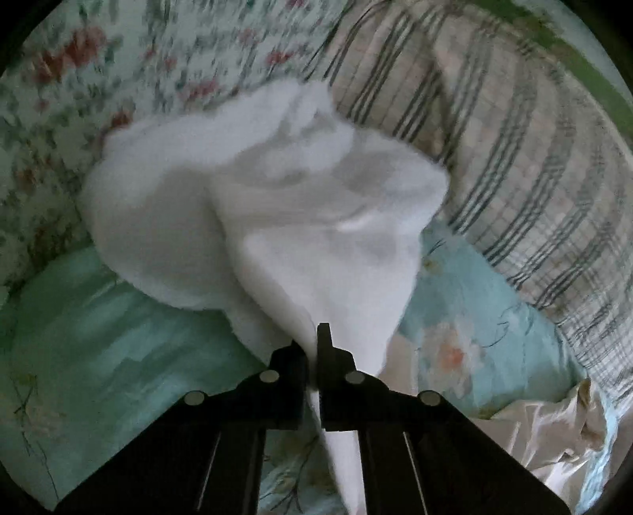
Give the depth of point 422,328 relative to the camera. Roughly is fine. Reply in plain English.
Its depth is about 249 millimetres.
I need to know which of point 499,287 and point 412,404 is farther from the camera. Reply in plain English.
Point 499,287 is farther.
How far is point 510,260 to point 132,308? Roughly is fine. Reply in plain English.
504 millimetres
